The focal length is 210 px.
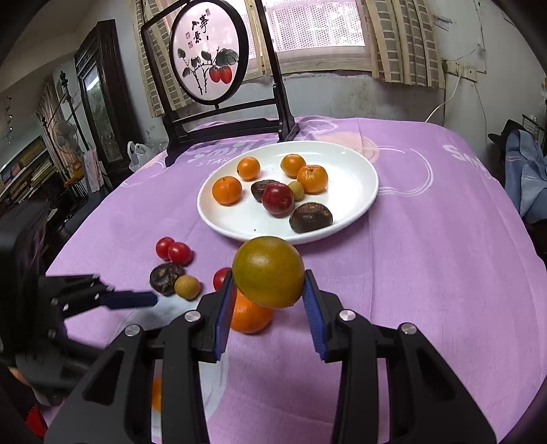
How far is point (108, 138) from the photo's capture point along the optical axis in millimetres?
1234

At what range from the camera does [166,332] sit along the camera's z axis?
64 mm

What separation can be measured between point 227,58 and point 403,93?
0.847 meters

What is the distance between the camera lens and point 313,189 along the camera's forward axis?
0.276m

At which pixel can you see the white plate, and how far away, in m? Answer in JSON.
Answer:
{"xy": [352, 184], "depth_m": 0.277}

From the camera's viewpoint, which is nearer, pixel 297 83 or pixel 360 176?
pixel 360 176

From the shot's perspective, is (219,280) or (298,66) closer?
(219,280)

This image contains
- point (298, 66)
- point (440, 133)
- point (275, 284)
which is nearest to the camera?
point (275, 284)

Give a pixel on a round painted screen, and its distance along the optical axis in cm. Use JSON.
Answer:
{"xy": [204, 58], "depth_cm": 36.3}

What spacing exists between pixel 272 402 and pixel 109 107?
176.3cm

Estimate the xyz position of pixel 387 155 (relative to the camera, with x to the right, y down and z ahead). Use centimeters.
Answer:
(20.3, -11.9, 31.3)

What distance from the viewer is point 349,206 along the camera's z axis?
9.72 inches

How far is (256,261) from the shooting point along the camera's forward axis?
0.100m

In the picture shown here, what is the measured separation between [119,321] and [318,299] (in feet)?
0.812

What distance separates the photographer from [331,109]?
2.991ft

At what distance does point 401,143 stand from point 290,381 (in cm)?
42.0

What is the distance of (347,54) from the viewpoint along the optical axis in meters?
0.692

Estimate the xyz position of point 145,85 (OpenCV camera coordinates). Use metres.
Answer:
(-0.761, -0.841, 0.904)

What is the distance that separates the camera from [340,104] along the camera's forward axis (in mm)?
876

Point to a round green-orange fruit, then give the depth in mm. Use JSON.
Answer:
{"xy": [268, 272], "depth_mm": 97}
